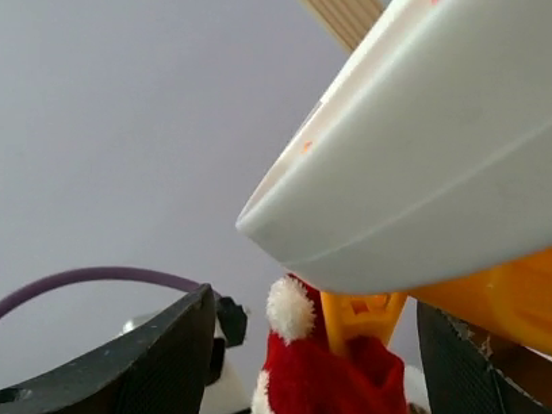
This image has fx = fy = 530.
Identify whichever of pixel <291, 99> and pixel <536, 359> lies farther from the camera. pixel <291, 99>
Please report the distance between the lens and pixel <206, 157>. 31.3 inches
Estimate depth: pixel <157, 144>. 30.9 inches
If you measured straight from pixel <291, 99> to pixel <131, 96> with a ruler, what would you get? 9.0 inches
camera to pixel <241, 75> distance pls 31.4 inches
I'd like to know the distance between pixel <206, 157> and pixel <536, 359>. 28.7 inches
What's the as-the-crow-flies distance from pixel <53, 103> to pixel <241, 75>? 10.3 inches
